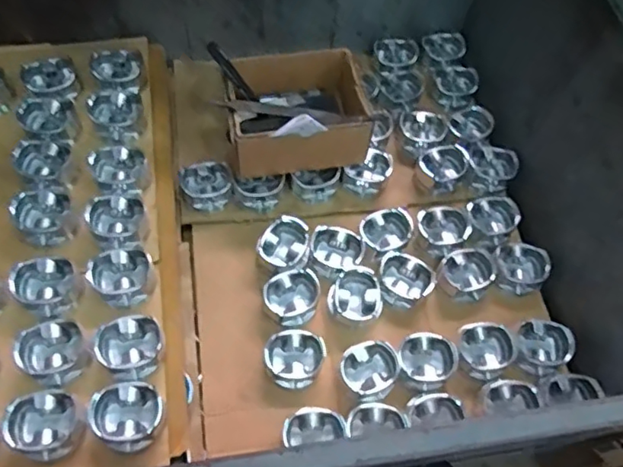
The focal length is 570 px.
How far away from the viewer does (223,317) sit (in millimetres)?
807

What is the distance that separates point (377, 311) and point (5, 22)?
2.542 ft

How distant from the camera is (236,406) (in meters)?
0.79

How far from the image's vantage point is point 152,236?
77.7 centimetres

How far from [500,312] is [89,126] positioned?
0.66 m

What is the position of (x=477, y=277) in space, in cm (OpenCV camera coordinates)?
(24.0, 6.3, 82.4)

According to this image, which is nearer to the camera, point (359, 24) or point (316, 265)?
point (316, 265)

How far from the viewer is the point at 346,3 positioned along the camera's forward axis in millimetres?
929

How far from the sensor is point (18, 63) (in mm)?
853

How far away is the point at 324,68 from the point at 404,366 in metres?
0.46

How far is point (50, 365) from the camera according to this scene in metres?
0.65

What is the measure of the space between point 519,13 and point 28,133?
2.403 feet

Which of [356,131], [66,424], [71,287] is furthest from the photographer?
[356,131]

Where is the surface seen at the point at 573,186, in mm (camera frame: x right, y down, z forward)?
(326, -58, 714)

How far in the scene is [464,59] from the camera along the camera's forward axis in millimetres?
1002

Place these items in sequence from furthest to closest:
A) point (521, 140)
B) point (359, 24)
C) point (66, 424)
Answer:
point (359, 24) > point (521, 140) > point (66, 424)

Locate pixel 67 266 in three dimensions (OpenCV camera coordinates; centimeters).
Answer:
(-30.6, 4.2, 71.9)

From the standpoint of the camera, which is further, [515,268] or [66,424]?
[515,268]

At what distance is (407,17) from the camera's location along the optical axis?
38.93 inches

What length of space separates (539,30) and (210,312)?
0.60 meters

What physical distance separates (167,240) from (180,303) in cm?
9.1

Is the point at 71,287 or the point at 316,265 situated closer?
the point at 71,287

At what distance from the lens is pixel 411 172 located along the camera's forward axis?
90.9cm
